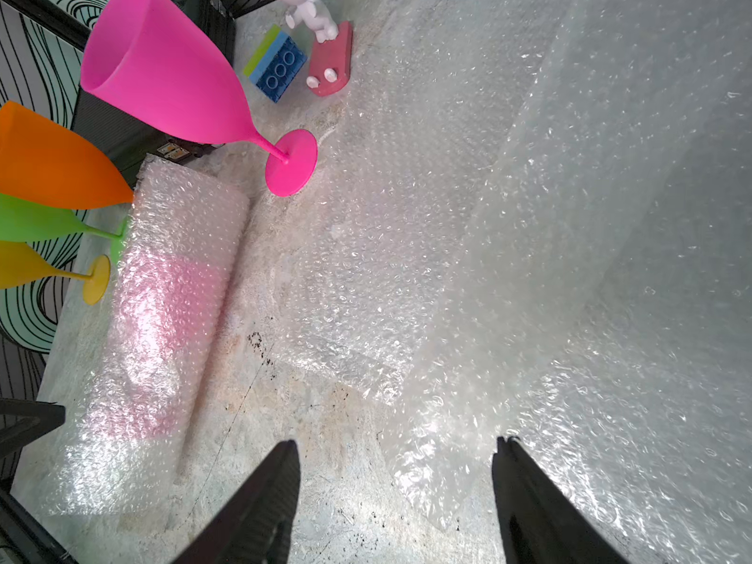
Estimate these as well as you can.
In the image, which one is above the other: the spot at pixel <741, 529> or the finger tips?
In the image, the finger tips are above the spot at pixel <741, 529>.

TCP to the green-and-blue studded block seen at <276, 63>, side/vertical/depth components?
I can touch the green-and-blue studded block seen at <276, 63> with my fingertips by moving 0.129 metres left, 0.131 metres up and 0.368 metres forward.

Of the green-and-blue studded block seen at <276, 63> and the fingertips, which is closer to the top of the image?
The green-and-blue studded block seen at <276, 63> is closer to the top edge than the fingertips.

